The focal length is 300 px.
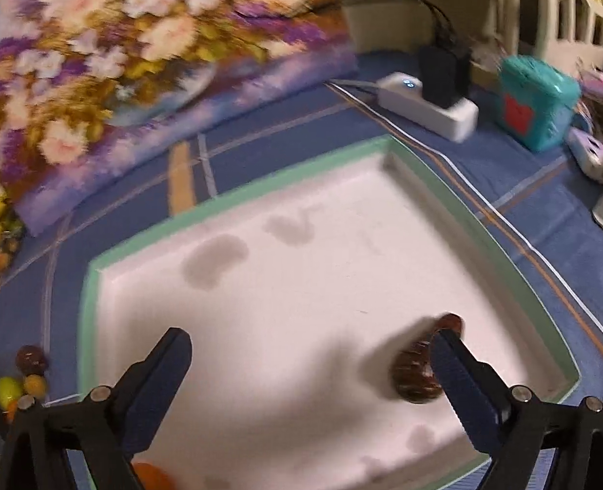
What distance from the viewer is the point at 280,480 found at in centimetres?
12.8

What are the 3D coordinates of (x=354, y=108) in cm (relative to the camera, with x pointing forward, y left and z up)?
(33.2, -6.4, 16.5)

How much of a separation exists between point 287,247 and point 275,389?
4.07 inches

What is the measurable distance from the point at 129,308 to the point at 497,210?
315 millimetres

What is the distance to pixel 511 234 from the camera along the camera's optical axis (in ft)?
0.62

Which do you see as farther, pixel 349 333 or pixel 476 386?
pixel 349 333

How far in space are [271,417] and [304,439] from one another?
2.3cm

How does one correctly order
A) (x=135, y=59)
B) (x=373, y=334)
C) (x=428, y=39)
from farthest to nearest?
(x=428, y=39)
(x=135, y=59)
(x=373, y=334)

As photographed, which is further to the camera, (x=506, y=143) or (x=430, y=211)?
(x=506, y=143)

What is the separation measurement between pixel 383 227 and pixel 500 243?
93 mm

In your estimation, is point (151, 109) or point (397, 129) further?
point (151, 109)

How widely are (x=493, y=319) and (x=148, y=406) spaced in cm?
18.6

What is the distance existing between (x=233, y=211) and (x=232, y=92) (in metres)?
0.22

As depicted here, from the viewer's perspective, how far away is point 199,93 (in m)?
0.34

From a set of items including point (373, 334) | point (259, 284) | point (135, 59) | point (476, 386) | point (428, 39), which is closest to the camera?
point (476, 386)

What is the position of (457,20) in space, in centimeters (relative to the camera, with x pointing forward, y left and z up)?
(43.3, -32.6, 47.7)

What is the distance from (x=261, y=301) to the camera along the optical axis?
0.20 meters

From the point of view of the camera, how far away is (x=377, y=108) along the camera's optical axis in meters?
0.33

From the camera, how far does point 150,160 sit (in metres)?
0.37

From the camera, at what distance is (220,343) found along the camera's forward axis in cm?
18.7

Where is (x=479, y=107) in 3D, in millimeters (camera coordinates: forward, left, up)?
(296, -221, 172)

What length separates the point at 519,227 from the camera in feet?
0.62

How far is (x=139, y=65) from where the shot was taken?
0.29 metres
